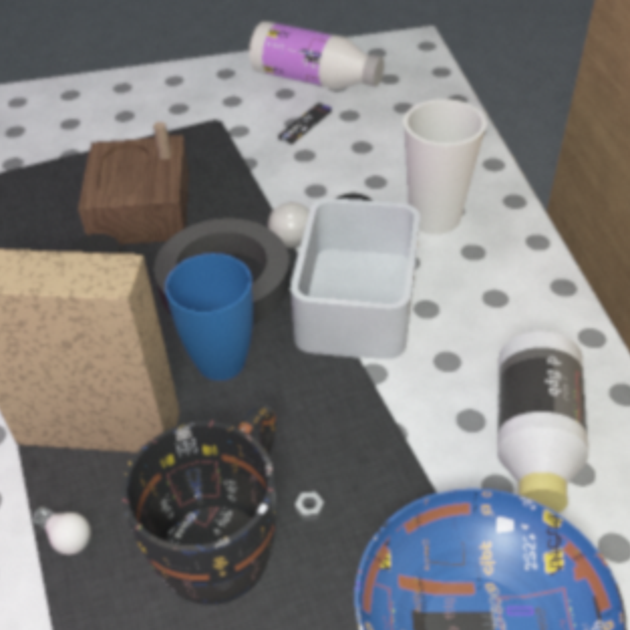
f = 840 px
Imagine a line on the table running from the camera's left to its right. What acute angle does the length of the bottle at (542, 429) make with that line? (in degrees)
81

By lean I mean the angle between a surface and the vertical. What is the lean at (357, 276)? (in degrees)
90

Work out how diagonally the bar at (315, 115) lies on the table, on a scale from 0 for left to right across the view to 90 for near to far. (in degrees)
55

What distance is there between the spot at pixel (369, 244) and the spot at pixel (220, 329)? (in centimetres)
19.2

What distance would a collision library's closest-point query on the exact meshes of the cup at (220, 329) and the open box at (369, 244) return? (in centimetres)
3.2

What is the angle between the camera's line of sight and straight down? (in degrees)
44

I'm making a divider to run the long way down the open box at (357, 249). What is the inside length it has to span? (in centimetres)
11.1

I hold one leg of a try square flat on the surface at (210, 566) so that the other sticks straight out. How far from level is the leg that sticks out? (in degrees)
1

